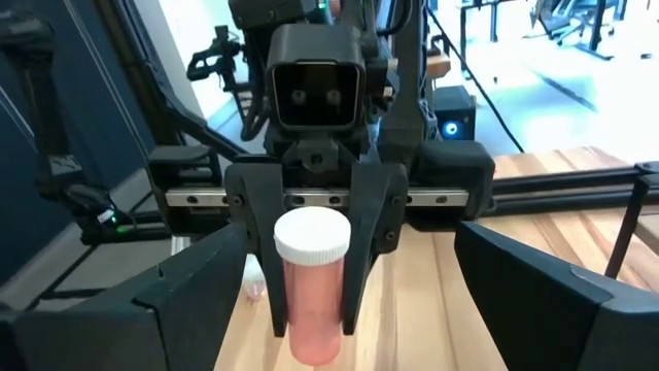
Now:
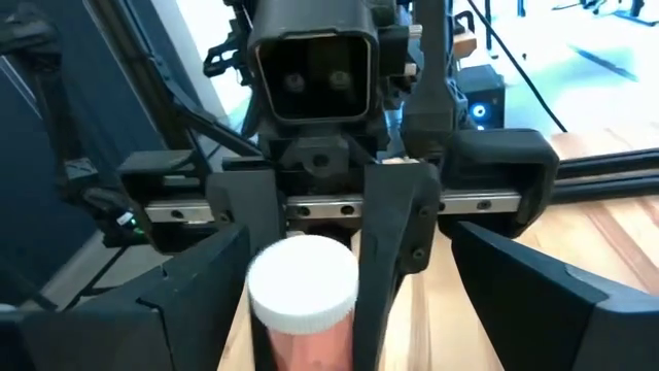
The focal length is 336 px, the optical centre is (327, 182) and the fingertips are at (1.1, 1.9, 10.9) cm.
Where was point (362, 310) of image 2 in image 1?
[349, 270]
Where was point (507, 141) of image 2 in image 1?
[459, 150]
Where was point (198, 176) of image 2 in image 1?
[211, 168]
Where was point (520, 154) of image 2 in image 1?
[467, 159]
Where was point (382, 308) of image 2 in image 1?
[362, 273]
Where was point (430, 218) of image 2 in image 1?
[400, 207]
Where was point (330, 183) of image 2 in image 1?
[321, 178]
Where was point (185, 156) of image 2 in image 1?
[204, 150]
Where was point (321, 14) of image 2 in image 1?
[324, 48]
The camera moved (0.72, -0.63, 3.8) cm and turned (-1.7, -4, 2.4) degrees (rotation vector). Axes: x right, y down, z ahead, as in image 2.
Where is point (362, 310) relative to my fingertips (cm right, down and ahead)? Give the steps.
Match in image 1: (349, 270)
Lens distortion: small
Without the rotation = (349, 270) rotated by (1.7, 4, -2.4) degrees = (376, 259)
Parallax in y = 259 - 310 = -51 px
Pixels from centre = 259 - 182 = 77 px
Depth = (focal length * move down - pixels from centre * move ahead) / parallax = (336 * (-0.63) - 77 * 3.8) / (-51) = (-211.68 - 292.6) / (-51) = -504.28 / (-51) = 9.9 cm
Right of the camera = (x - centre x) * depth / focal length = (362 - 327) * 9.9 / 336 = 1.0 cm
Down from the camera = (y - centre y) * depth / focal length = (310 - 182) * 9.9 / 336 = 3.8 cm
From the fingertips = (right, down, depth) - fingertips = (1.0, 3.8, 9.9) - (1.1, 1.9, 10.9) = (-0.1, 1.9, -1.0) cm
Is that point where the fingertips would close? maybe
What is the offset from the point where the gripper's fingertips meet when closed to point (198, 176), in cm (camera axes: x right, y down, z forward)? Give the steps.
Match in image 1: (211, 168)
Lens distortion: small
Without the rotation = (211, 168) rotated by (1.7, 4, -2.4) degrees = (236, 163)
Parallax in x = 236 - 198 = 38 px
Pixels from centre = 236 - 327 = -91 px
Depth = (focal length * move right - pixels from centre * move ahead) / parallax = (336 * 0.72 - (-91) * 3.8) / 38 = (241.92 - (-345.8)) / 38 = 587.72 / 38 = 15.5 cm
Right of the camera = (x - centre x) * depth / focal length = (198 - 327) * 15.5 / 336 = -6.0 cm
Down from the camera = (y - centre y) * depth / focal length = (176 - 182) * 15.5 / 336 = -0.3 cm
From the fingertips = (right, down, depth) - fingertips = (-6.0, -0.3, 15.5) - (1.1, 1.9, 10.9) = (-7.1, -2.2, 4.6) cm
Is that point where the fingertips would close? no
